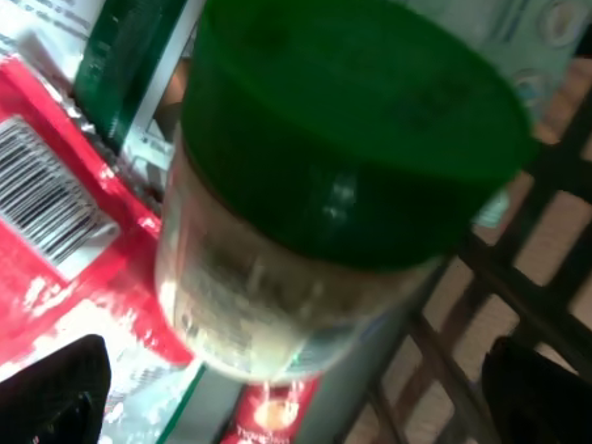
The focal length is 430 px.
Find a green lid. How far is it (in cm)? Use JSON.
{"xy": [352, 176], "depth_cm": 6.3}
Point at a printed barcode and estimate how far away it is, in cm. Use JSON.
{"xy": [9, 166], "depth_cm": 11.5}
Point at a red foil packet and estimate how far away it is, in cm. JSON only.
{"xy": [16, 235], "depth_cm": 11.7}
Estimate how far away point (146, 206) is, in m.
0.136
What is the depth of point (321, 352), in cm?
9.5
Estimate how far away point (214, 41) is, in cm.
6.9
